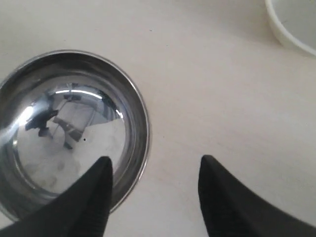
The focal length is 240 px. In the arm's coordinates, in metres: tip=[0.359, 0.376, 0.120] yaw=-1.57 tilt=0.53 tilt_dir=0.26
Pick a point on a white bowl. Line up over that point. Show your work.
White bowl: pixel (293, 24)
Going straight down, the gripper lands at: (171, 160)
Offset right in the image ≈ 0.118 m
Offset up in the image ≈ 0.135 m
Image right, in the arm's axes = (cos(yaw), sin(yaw)) = (cos(-1.57), sin(-1.57)) = (0.001, -1.000)
Image up, in the arm's axes = (-sin(yaw), cos(yaw)) = (1.000, 0.001)
Move = offset right × image right + offset up × image up = 0.118 × (0.001, -1.000) + 0.135 × (1.000, 0.001) = (0.135, -0.118) m
Target = tip + move = (0.359, 0.376) + (0.135, -0.118) = (0.494, 0.258) m
Length of the move = √(0.135² + (-0.118)²) = 0.179 m
Lined up to begin with (within 0.02 m)? 0.179 ≥ 0.02, so no
